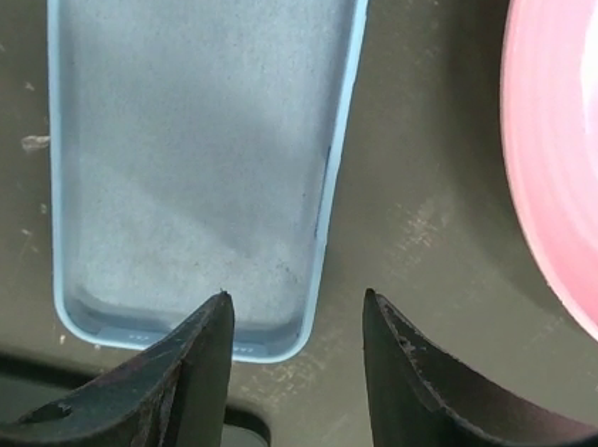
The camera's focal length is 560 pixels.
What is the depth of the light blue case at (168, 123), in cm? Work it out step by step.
Actual size ≈ 7.9 cm
Endpoints: (51, 123), (345, 123)
Size in the image = 345 − 51 = 294 px
Distance = focal length × actual size ÷ size in the image = 560 × 7.9 ÷ 294 = 15.0 cm
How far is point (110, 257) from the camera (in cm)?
16.8
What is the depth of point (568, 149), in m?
0.144
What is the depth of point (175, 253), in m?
0.168
